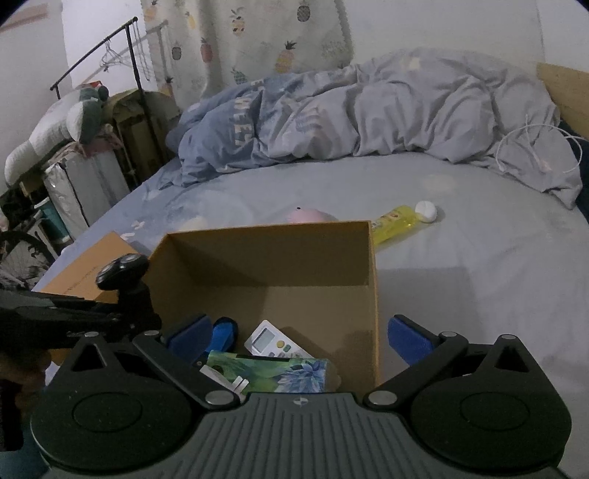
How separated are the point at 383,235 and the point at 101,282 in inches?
16.02

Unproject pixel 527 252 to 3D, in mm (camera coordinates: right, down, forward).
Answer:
(405, -3, 373)

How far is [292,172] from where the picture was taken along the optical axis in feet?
2.488

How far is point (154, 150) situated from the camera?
1347mm

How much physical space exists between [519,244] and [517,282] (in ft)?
0.359

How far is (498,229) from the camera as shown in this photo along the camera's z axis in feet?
1.432

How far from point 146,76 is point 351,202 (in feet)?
5.001

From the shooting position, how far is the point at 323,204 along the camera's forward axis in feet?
1.951

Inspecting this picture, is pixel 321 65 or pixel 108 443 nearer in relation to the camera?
pixel 108 443

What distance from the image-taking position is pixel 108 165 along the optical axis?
106.5 centimetres

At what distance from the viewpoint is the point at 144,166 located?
130.8cm

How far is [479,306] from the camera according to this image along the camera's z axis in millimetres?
322

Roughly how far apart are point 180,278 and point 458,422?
420 mm

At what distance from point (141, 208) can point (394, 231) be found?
78.3cm

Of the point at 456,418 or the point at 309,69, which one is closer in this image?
the point at 456,418

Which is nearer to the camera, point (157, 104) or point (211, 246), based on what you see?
point (211, 246)

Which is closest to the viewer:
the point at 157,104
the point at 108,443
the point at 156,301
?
the point at 108,443

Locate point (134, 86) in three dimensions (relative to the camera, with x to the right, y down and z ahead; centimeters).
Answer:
(-100.3, -99.6, 118.7)

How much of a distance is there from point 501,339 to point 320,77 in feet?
4.040

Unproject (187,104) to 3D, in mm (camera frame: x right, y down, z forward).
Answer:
(-658, -851, 1308)

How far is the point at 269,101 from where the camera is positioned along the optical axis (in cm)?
90.4

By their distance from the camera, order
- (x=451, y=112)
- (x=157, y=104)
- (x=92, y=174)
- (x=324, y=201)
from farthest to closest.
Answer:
1. (x=157, y=104)
2. (x=92, y=174)
3. (x=451, y=112)
4. (x=324, y=201)

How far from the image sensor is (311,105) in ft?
2.640
